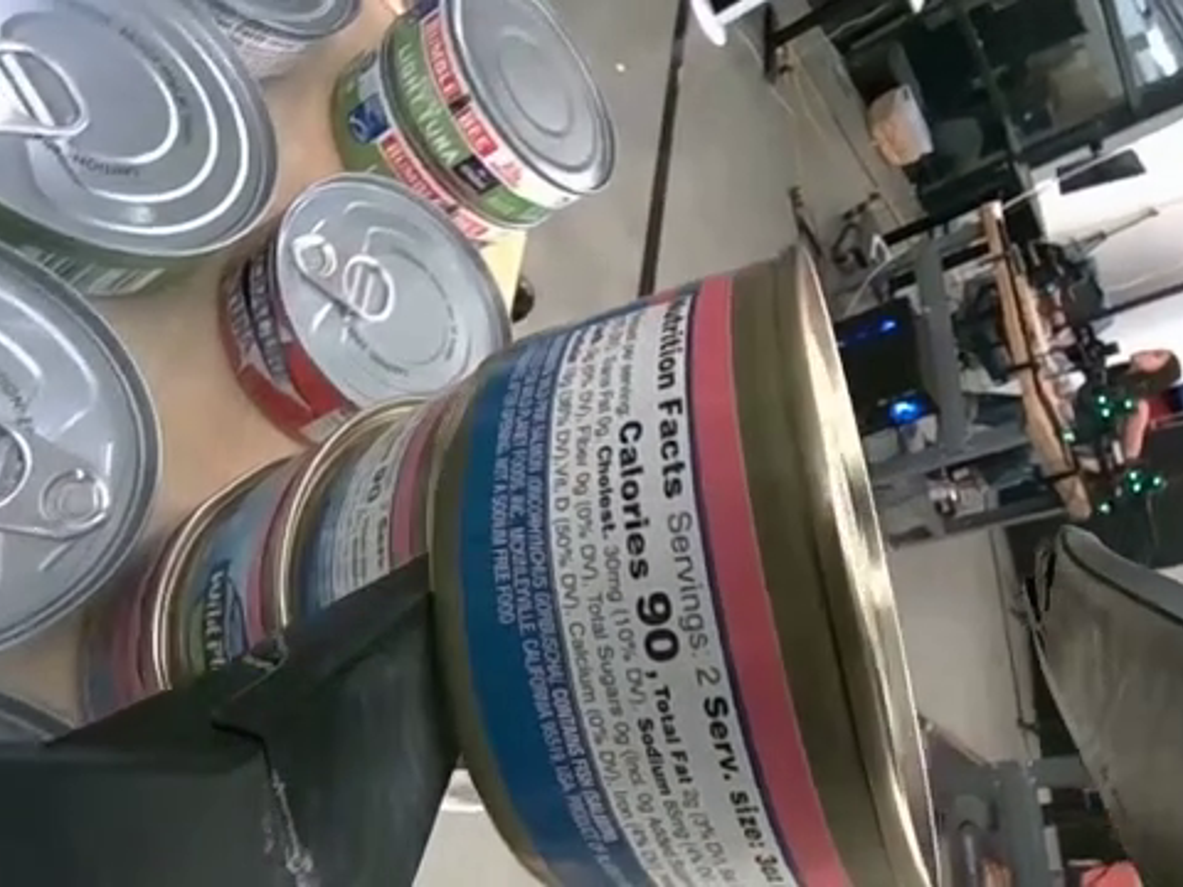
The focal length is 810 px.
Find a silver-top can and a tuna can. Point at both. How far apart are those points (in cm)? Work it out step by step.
Silver-top can: pixel (40, 466), depth ≈ 15.5 cm
Tuna can: pixel (669, 641), depth ≈ 8.0 cm
Difference in the image plane ≈ 12.7 cm
Depth difference = 15.5 - 8.0 = 7.5 cm
Straight-line distance = √(difference in the image plane² + depth difference²) = √(12.7² + 7.5²) = 14.7 cm
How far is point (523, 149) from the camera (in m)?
0.265
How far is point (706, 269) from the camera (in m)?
2.852
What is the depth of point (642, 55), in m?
2.965
